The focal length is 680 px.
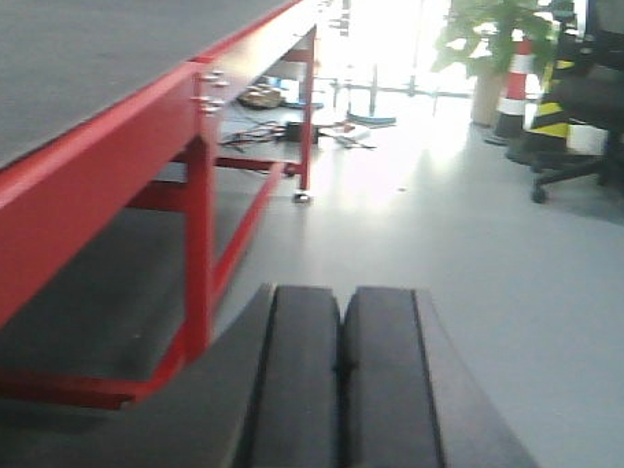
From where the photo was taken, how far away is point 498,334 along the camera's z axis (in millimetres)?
1790

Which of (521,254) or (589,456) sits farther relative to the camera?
(521,254)

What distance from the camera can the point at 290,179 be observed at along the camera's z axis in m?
2.79

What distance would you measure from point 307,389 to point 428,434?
0.02 metres

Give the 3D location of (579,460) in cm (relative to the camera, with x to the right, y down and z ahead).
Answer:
(53.2, 44.9, 138.4)

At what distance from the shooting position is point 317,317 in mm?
114

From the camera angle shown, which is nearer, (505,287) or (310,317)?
(310,317)

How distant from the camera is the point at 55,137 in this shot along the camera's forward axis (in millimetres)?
568

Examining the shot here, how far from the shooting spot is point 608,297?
77.93 inches

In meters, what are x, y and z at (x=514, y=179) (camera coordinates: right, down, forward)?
(0.856, -0.232, 2.840)

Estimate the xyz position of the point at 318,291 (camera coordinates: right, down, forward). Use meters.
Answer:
(0.001, 0.010, 0.125)

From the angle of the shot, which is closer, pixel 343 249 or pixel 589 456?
pixel 589 456

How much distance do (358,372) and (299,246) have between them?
213.1cm

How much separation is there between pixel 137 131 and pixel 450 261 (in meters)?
1.58

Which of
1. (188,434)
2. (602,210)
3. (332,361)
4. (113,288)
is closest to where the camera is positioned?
(188,434)

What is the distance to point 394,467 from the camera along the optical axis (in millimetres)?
81

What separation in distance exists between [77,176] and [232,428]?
534 millimetres

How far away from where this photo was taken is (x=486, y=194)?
2.68 meters

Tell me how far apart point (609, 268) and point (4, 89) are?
1921mm

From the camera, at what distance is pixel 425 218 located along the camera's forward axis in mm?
2456

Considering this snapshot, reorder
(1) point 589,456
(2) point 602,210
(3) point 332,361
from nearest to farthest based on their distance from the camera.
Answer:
1. (3) point 332,361
2. (1) point 589,456
3. (2) point 602,210

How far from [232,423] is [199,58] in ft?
2.90

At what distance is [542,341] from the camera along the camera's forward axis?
176.2 cm
